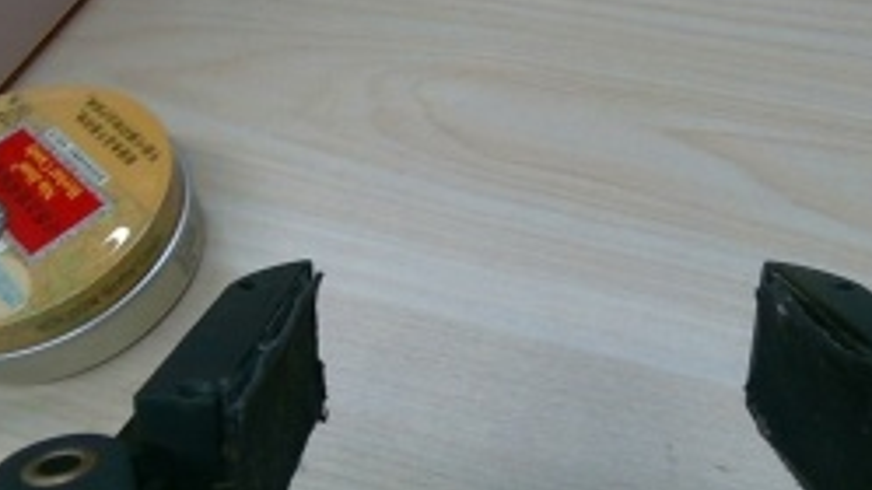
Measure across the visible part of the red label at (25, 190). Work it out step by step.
True span ≈ 1.5 cm
Edge pixels: (5, 208), (61, 160)
Apparent span = √((61 - 5)² + (208 - 160)²) = 74 px
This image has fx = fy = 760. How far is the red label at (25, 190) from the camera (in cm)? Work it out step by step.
Distance = focal length · true span / apparent span = 760 · 1.5 / 74 = 15.4 cm
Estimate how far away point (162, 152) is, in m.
0.168
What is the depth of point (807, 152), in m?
0.195
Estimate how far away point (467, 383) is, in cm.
16.1
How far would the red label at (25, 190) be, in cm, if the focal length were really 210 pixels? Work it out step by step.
Distance = focal length · true span / apparent span = 210 · 1.5 / 74 = 4.3 cm
